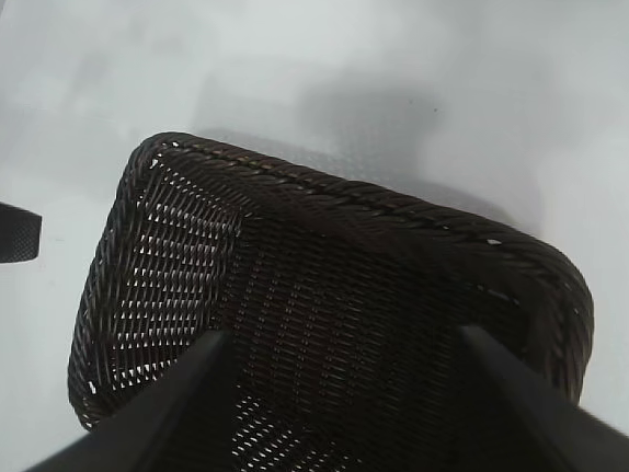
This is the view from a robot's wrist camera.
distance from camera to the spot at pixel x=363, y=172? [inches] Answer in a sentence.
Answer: It's roughly 14.7 in from the lens.
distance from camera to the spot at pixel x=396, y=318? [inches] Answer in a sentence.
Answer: It's roughly 13.5 in from the lens.
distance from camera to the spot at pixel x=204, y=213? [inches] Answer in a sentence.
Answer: It's roughly 15.6 in from the lens.
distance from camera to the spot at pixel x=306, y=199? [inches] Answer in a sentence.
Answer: It's roughly 11.6 in from the lens.
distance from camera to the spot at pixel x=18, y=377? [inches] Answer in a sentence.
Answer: It's roughly 20.2 in from the lens.
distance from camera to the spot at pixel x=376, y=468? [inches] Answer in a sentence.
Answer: It's roughly 13.0 in from the lens.
